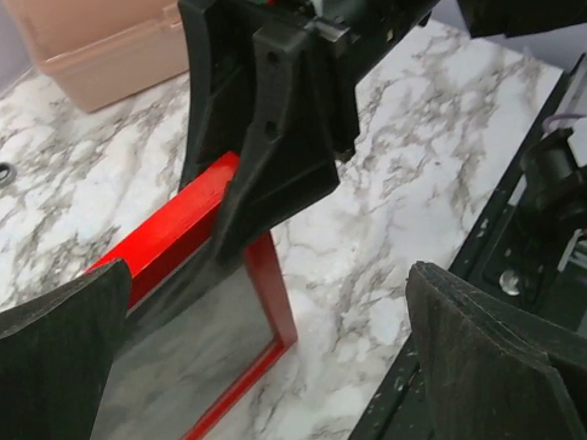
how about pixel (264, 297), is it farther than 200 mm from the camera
Yes
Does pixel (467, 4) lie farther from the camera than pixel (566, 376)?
Yes
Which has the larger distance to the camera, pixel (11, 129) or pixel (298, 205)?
I think pixel (11, 129).
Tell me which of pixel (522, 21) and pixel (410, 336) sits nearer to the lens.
Pixel (522, 21) is in front.
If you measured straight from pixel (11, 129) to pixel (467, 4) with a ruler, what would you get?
690 mm or so.
